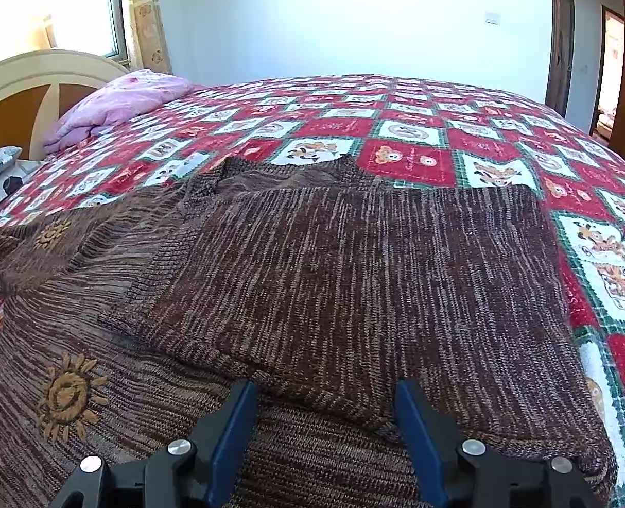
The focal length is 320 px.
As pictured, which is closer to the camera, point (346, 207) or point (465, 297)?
point (465, 297)

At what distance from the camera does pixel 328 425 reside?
103 millimetres

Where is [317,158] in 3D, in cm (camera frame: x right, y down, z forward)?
(0.4, -9.8, 31.3)

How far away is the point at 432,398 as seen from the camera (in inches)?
4.02

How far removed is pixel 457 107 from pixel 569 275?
531mm

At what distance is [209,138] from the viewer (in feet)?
1.581

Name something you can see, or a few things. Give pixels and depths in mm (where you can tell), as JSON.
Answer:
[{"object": "brown knitted sweater", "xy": [346, 278], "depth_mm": 154}, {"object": "sleeve", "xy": [12, 253]}]

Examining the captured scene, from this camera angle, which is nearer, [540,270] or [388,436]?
[388,436]

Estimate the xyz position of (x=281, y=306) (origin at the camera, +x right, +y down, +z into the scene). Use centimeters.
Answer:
(-1.5, 2.4, 14.5)

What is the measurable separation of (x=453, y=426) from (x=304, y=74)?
7.319ft

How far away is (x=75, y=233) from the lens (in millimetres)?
272

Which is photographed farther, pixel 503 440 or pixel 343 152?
pixel 343 152

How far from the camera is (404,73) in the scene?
1.778 m

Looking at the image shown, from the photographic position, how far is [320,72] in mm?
1880

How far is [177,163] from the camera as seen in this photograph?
0.402 m

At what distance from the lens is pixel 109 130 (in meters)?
0.856

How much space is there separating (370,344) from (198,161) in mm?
351

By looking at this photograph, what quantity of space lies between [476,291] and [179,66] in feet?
7.620
